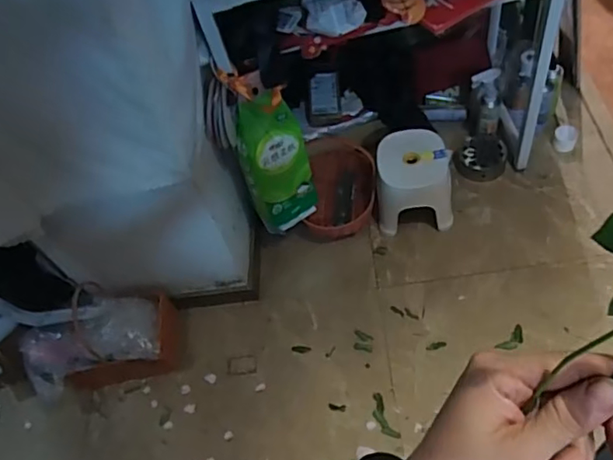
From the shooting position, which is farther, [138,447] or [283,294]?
[283,294]

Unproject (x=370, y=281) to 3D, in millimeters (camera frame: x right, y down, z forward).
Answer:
(173, 141, 1499)

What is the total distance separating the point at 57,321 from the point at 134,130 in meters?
0.562

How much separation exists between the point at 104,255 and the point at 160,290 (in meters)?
0.203

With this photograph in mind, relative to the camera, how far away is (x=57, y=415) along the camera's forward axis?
1.419 meters

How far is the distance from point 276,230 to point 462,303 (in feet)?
1.736

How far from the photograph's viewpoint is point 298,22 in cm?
126.2

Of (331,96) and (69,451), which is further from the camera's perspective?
(331,96)

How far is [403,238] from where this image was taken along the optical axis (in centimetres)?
155.1

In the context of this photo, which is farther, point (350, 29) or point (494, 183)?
point (494, 183)

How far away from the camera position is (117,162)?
1.101m

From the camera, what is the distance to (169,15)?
3.322ft

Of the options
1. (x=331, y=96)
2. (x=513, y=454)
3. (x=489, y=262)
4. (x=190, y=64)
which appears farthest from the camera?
(x=331, y=96)

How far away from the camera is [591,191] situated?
151.9 cm

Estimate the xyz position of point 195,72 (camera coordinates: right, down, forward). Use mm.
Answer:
(-224, -317, 1146)

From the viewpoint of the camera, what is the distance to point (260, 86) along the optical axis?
4.170 feet

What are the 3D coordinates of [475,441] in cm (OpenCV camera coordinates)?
(8.0, 10.0, 25.6)

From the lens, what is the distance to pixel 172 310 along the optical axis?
1432mm

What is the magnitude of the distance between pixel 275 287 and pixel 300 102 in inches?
21.47

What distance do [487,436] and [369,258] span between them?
1.290 m

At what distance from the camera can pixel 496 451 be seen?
9.85 inches

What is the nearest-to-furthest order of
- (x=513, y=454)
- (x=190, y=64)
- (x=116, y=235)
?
1. (x=513, y=454)
2. (x=190, y=64)
3. (x=116, y=235)

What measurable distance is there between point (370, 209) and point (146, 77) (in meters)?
0.743
